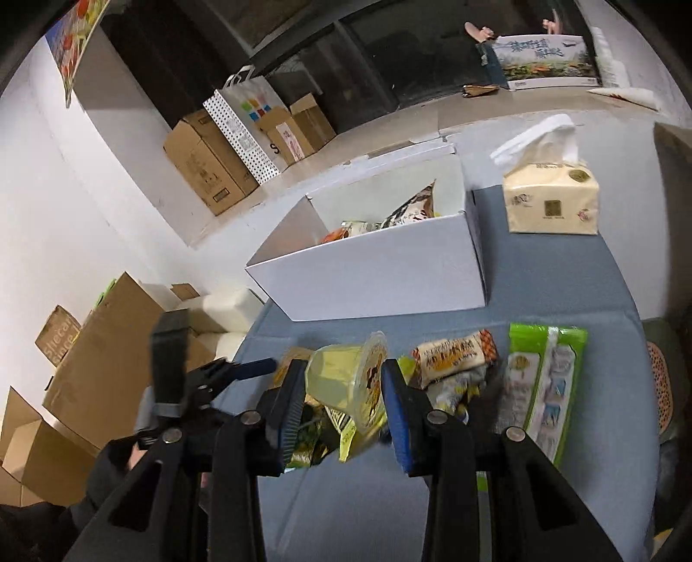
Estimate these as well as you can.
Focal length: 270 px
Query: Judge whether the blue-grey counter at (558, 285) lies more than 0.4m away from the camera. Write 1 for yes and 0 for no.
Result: 0
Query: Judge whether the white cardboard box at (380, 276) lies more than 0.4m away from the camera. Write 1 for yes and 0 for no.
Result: 0
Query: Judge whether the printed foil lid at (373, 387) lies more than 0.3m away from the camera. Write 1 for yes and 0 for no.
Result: 0
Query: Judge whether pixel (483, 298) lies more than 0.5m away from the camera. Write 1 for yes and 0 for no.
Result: 0
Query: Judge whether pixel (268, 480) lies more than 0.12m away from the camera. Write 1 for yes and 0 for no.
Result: 1
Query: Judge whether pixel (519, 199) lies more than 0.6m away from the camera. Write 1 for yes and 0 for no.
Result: 0
